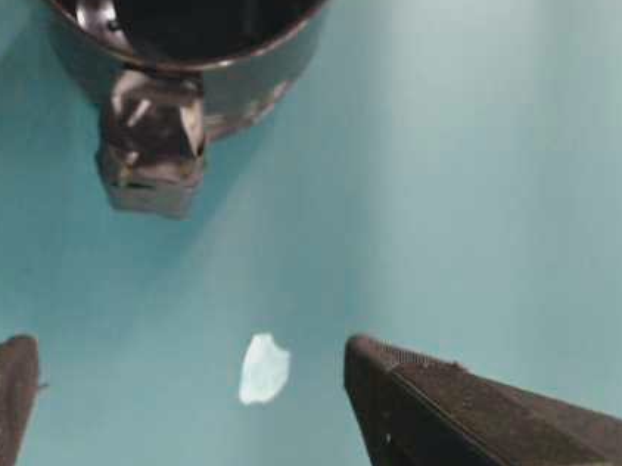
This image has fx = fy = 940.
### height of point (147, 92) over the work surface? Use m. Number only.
0.065

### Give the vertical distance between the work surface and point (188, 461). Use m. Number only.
0.000

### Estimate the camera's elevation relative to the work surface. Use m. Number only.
0.250

